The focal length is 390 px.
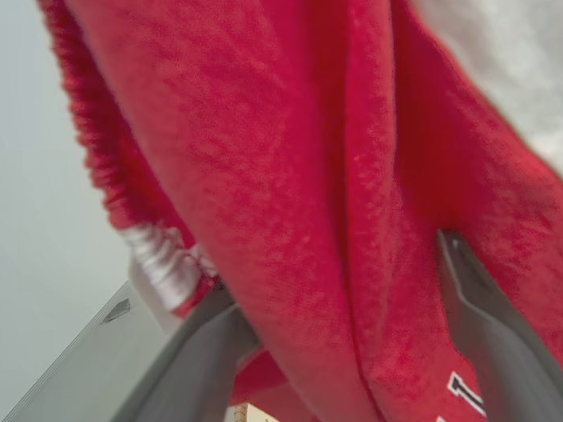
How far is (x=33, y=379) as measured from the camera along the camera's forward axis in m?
0.664

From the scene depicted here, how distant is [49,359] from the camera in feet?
2.222

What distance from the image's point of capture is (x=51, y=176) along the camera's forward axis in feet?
2.113

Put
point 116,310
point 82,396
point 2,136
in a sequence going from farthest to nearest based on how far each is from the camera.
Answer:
point 116,310 → point 82,396 → point 2,136

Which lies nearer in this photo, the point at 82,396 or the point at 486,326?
the point at 486,326

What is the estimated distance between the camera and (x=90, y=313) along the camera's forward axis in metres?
0.714

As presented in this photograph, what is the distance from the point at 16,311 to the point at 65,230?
0.437 ft

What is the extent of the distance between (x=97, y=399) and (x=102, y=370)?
0.182ft

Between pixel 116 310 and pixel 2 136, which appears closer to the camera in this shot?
pixel 2 136

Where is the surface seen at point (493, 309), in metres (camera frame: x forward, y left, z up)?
(0.076, -0.044, -0.020)

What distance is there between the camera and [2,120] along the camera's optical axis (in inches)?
23.03

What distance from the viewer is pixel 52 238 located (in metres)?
0.655

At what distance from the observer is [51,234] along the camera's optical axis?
654 millimetres

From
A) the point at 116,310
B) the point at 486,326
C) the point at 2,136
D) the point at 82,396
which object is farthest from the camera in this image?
the point at 116,310

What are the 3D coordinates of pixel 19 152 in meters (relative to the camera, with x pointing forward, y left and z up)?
(0.607, 0.369, 0.083)

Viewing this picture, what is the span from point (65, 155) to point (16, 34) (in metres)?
0.177

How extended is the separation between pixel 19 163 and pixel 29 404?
382 mm

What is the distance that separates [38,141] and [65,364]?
374 millimetres

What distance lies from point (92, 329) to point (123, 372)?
0.093 meters

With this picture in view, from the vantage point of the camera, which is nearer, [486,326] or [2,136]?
[486,326]

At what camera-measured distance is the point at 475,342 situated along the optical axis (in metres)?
0.075

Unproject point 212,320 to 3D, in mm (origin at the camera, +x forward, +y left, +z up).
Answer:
(84, 14, -22)

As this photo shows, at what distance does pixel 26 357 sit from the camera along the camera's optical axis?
65.1cm
